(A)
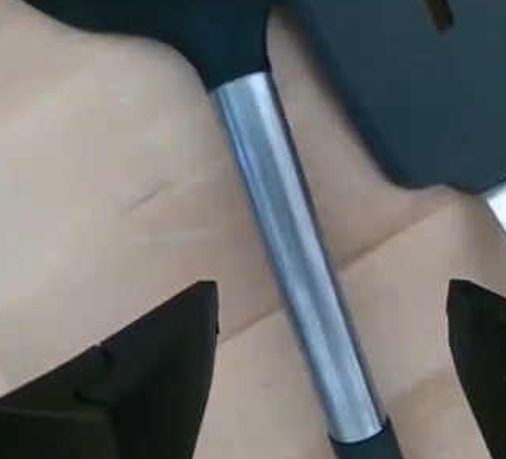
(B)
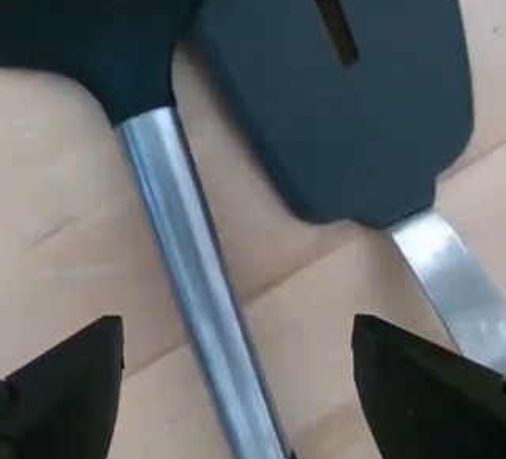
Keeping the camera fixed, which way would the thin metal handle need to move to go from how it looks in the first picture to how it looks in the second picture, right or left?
left
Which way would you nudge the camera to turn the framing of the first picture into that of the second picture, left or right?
right
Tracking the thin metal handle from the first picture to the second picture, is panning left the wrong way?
no
